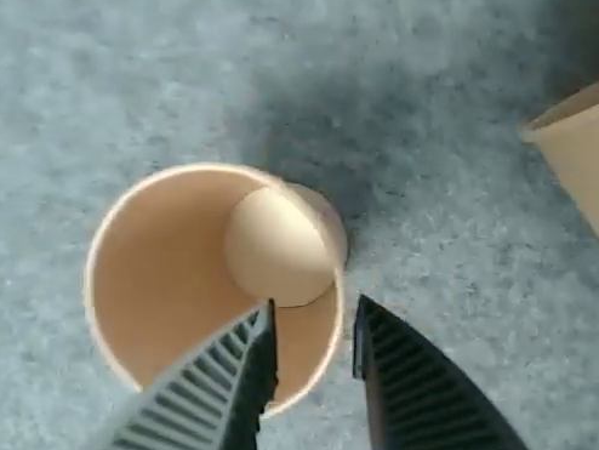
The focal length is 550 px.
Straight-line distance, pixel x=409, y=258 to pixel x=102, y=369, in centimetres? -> 14.5 centimetres
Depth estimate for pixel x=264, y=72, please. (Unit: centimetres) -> 21.4 centimetres
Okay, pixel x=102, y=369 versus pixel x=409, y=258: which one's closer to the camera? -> pixel x=409, y=258
